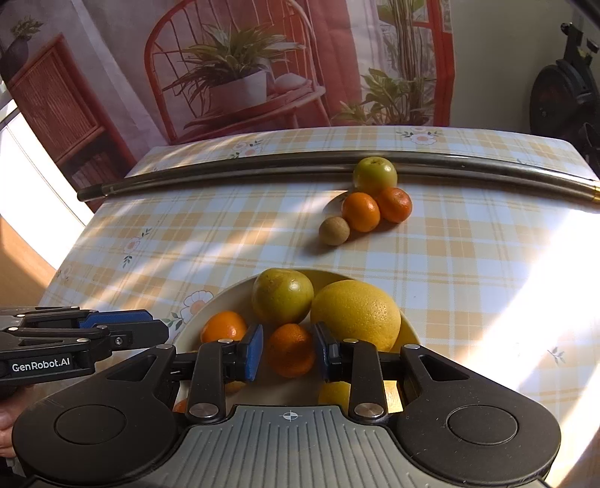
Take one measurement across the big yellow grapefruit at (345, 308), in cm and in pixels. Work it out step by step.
Physical size ≈ 6.1 cm
Edge pixels: (312, 300), (401, 324)
Size in pixels = sqrt((401 - 312)^2 + (324 - 300)^2) = 92 px
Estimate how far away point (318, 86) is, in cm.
63.7
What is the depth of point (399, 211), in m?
0.24
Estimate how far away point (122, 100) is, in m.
0.50
